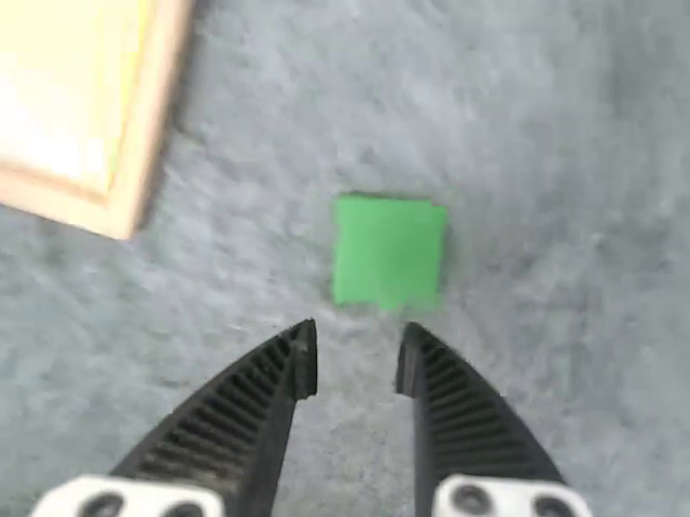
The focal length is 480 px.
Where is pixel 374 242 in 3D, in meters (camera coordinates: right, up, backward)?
(0.007, 0.005, -0.165)

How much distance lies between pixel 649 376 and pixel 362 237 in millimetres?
124

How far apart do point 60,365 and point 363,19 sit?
15.5 cm

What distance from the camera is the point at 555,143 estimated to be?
0.162 m

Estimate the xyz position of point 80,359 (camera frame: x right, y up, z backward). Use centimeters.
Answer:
(-9.6, -3.5, -17.1)

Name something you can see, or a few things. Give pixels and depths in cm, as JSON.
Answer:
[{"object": "green square", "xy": [387, 251], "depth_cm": 16.6}]

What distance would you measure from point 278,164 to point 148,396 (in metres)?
0.097

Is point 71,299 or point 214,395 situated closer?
point 214,395

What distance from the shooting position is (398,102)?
0.513ft

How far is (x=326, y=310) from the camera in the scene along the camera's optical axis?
17.3 centimetres

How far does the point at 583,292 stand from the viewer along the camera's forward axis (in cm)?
17.7

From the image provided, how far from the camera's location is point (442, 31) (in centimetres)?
15.1

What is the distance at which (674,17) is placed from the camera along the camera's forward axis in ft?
0.505

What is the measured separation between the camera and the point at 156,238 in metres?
0.162

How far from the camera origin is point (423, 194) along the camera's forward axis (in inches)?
6.49

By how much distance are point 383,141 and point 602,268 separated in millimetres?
91

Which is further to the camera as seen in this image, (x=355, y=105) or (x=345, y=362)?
(x=345, y=362)

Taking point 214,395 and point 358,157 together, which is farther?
point 358,157
